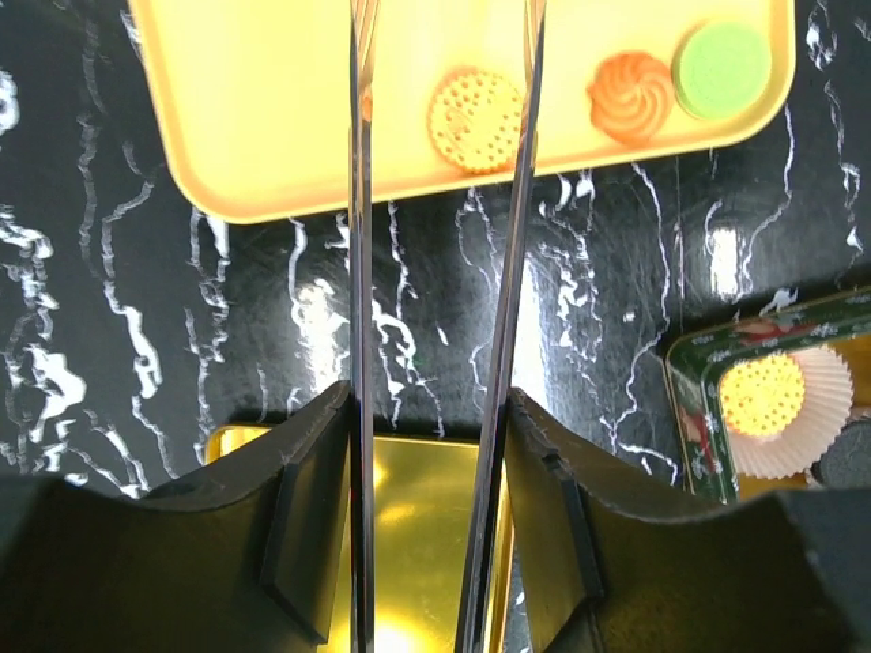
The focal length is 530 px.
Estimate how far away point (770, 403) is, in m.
0.28
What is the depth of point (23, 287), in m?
0.29
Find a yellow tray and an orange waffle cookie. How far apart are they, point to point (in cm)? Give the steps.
Yellow tray: at (247, 75), depth ~ 26.4 cm
Orange waffle cookie: at (477, 108), depth ~ 25.8 cm
Gap across the image ~ 11.6 cm
Depth gap = 26.4 - 25.8 = 0.6 cm
Straight-line distance = sqrt(gap across the image**2 + depth gap**2) = sqrt(11.6**2 + 0.6**2) = 11.6 cm
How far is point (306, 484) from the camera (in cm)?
9.1
